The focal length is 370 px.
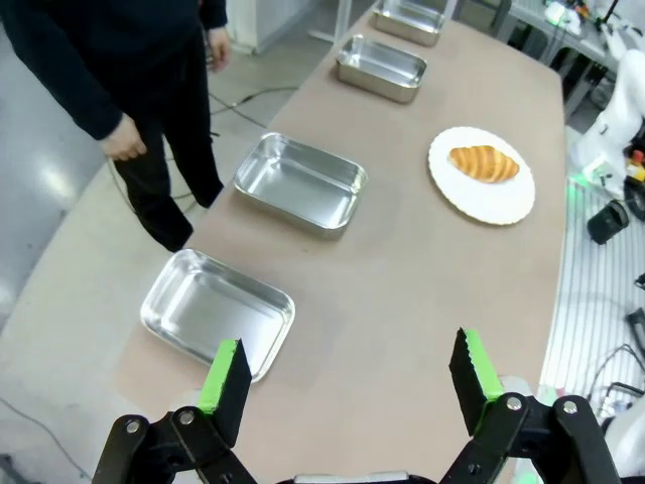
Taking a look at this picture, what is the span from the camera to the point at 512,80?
0.804 m

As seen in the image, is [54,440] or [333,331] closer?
[333,331]

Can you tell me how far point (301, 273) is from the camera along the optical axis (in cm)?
53.6

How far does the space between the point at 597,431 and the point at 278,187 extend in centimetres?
56.6

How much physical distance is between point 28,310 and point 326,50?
2239 millimetres

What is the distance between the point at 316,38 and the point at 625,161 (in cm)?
200.0

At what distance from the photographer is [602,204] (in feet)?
2.753

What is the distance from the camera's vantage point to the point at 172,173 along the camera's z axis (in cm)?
165.7

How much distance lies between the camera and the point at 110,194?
5.230 ft

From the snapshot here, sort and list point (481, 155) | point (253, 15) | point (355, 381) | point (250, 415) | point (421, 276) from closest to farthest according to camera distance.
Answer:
1. point (250, 415)
2. point (355, 381)
3. point (421, 276)
4. point (481, 155)
5. point (253, 15)

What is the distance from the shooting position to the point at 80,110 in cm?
55.9

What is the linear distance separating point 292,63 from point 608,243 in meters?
1.928

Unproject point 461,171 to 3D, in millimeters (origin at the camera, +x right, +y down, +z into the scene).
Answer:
(254, -140, 633)

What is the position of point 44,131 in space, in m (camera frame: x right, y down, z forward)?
(-1.741, -0.726, 1.737)

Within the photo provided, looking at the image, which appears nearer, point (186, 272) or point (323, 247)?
point (186, 272)

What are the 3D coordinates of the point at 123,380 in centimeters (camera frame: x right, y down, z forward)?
(-28.4, 18.9, 44.4)

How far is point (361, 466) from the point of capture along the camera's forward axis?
424 millimetres

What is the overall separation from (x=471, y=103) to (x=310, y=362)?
0.648m

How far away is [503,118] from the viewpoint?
2.389ft

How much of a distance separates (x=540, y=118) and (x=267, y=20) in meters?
1.800

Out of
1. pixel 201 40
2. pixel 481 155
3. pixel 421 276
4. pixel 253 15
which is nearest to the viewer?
pixel 421 276

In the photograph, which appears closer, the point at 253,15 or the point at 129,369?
the point at 129,369

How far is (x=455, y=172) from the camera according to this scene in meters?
0.630
